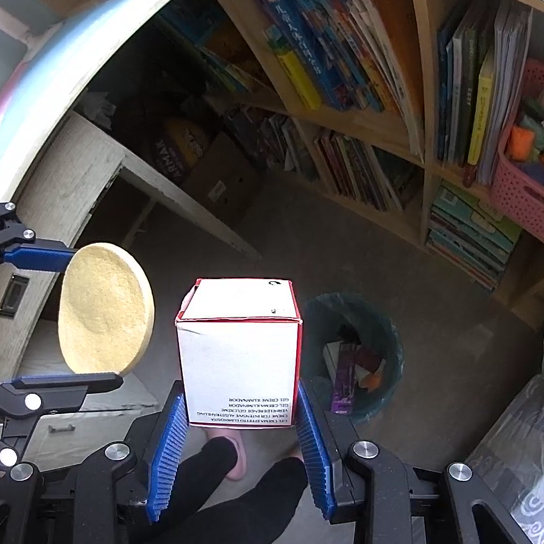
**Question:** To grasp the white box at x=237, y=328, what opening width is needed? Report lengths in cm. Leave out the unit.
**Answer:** 3.7

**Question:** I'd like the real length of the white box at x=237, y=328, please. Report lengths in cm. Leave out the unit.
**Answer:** 5.3

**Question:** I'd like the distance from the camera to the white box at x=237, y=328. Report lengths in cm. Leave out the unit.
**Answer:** 9.4

